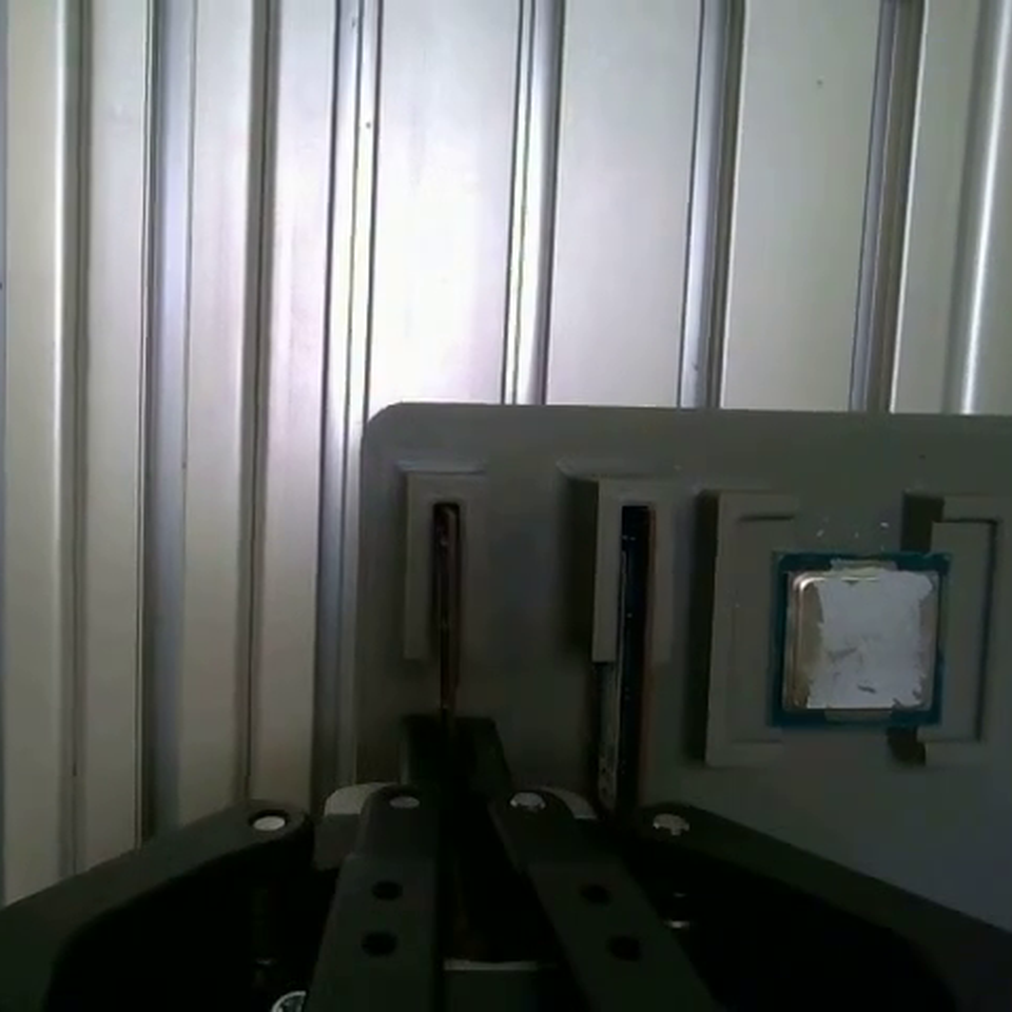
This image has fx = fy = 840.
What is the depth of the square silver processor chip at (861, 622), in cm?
17.8
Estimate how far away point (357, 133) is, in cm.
17.8
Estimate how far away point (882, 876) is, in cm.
18.5
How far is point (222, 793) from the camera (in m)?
0.189
